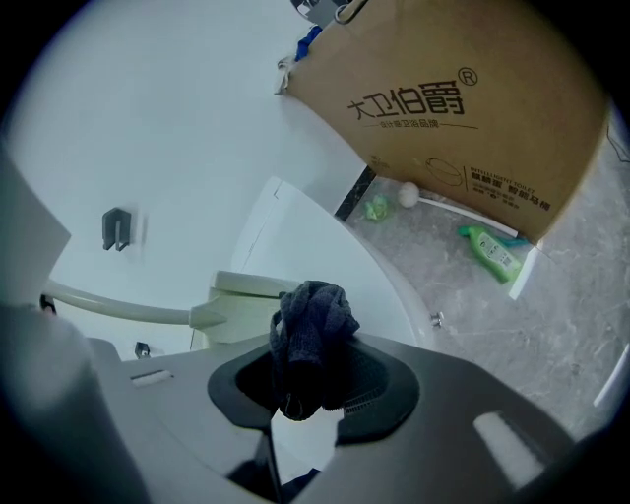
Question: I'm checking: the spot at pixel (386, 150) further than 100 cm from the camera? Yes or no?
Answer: No.

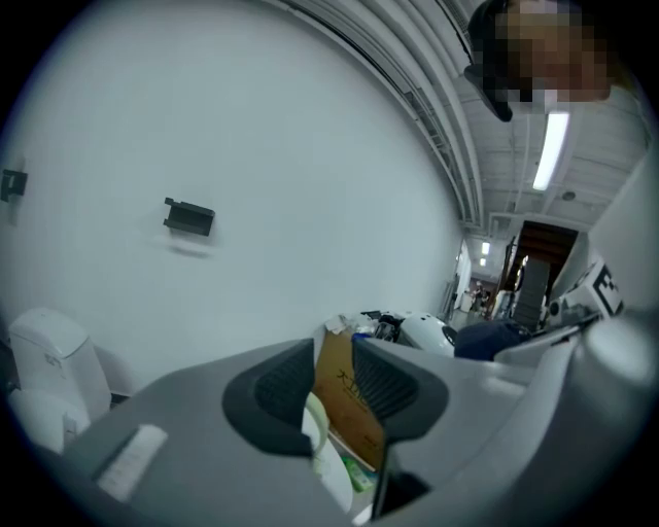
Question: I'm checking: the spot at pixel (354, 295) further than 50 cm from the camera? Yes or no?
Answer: Yes.

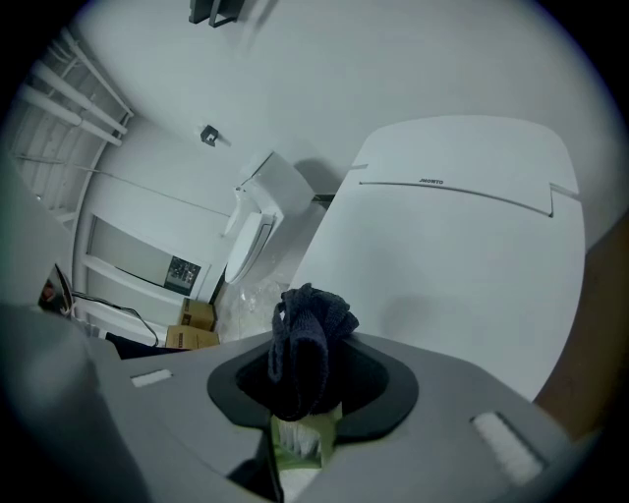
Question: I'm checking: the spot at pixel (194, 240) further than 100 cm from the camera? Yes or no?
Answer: Yes.

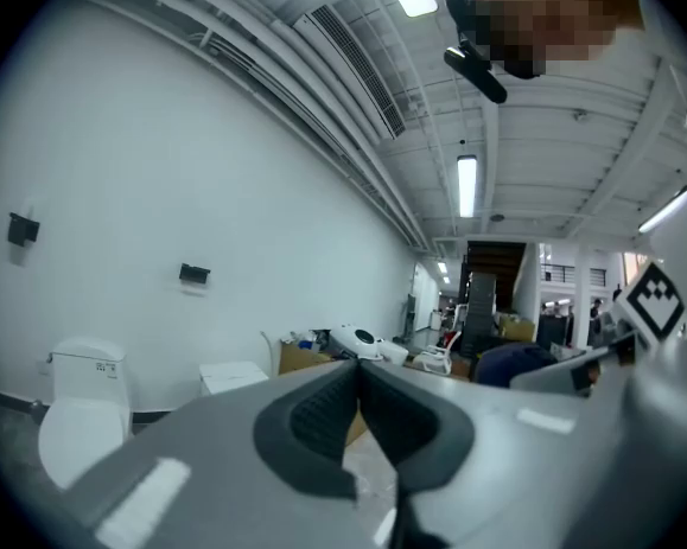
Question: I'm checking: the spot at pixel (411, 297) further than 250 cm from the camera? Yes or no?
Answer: Yes.

